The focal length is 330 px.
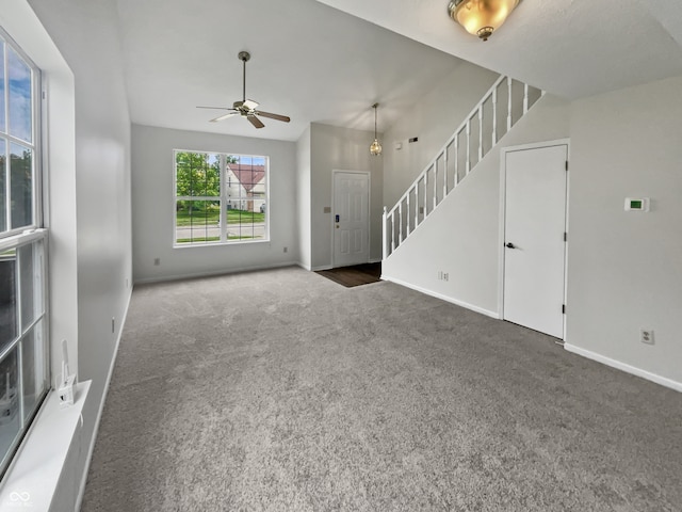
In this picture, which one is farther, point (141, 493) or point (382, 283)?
point (382, 283)

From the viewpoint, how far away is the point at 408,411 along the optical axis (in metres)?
2.19

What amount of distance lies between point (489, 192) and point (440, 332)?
1.77 m

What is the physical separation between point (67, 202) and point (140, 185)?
4.67m

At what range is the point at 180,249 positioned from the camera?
236 inches

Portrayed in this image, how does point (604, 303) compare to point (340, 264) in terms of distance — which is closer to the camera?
point (604, 303)

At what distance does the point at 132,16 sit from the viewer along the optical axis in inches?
135

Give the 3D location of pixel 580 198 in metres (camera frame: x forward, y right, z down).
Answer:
(2.98, 2.17, -0.52)

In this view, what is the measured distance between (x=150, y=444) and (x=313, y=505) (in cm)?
104

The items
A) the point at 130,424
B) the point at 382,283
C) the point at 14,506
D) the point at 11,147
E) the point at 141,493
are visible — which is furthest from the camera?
the point at 382,283

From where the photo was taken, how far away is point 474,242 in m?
4.16

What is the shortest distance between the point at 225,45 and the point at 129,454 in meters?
4.23

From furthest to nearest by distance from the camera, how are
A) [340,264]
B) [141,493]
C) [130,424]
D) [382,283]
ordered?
[340,264]
[382,283]
[130,424]
[141,493]

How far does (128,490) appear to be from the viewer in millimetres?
1576

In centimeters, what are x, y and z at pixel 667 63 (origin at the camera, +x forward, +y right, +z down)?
(225, 224, -132)

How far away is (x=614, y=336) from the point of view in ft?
9.25

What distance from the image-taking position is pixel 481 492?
61.7 inches

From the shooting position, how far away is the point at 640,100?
8.43 ft

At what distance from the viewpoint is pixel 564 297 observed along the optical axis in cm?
330

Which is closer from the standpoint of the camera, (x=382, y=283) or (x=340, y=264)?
(x=382, y=283)

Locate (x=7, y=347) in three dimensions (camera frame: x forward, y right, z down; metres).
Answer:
(1.17, -1.19, 0.33)

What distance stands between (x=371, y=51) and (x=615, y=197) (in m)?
3.53

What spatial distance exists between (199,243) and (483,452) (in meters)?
5.75
